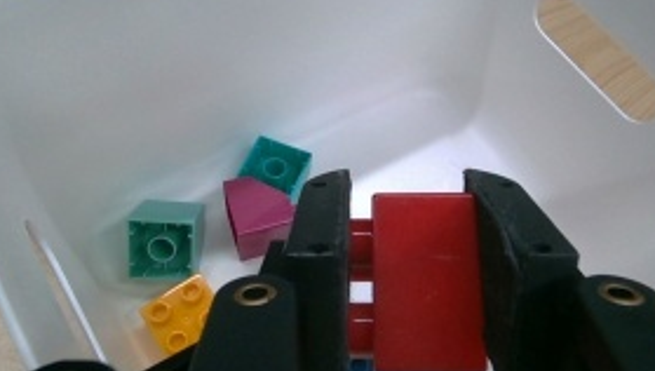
Q1. Tell me if the white bin at x=92, y=55 is nearer to the camera than 9 cm. True or false?
A1. False

Q2. what depth is point x=184, y=163 at
A2. 27.1 cm

Q3. Compute the depth of point x=407, y=156 in camera coordinates.
A3. 31.5 cm

